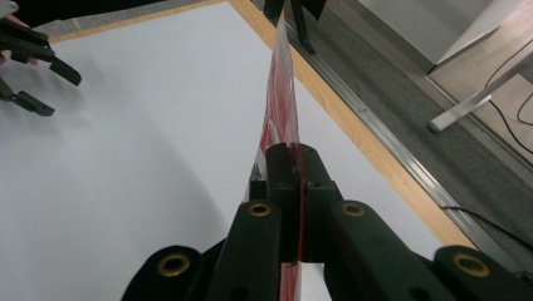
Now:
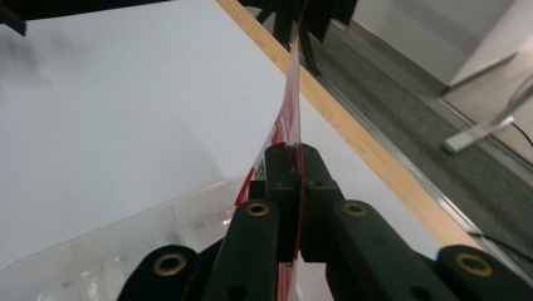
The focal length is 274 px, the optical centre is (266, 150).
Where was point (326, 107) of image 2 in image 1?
[354, 132]
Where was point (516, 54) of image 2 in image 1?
[497, 28]
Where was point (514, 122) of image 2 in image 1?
[491, 99]
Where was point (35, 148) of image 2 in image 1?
[102, 201]
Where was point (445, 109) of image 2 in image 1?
[431, 87]
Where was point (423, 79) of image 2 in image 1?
[412, 56]
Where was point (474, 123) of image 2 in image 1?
[456, 101]
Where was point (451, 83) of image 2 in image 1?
[439, 61]
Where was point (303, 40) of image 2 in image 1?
[297, 15]
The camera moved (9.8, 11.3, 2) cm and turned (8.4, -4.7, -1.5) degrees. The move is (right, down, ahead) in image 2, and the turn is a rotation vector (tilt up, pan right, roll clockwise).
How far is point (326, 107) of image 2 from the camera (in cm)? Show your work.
Same point in image 1: (354, 132)
Lens distortion: small
Without the rotation = (354, 132) rotated by (-8.4, 4.7, 1.5) degrees = (380, 175)
Shift in y = 175 − 107 = 68 px
Pixels from centre = 175 − 150 = 25 px
Depth = (focal length × move down − pixels from centre × move ahead) / shift = (274 × 11.3 − 25 × 2) / 68 = (3096.2 − 50) / 68 = 3046.2 / 68 = 44.8 cm
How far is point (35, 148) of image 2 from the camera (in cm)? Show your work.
Same point in image 1: (102, 201)
Lens distortion: small
Without the rotation = (102, 201) rotated by (-8.4, 4.7, 1.5) degrees = (124, 237)
Shift in x = 124 − 35 = 89 px
Pixels from centre = 124 − 266 = -142 px
Depth = (focal length × move right − pixels from centre × move ahead) / shift = (274 × 9.8 − (-142) × 2) / 89 = (2685.2 − (-284)) / 89 = 2969.2 / 89 = 33.4 cm
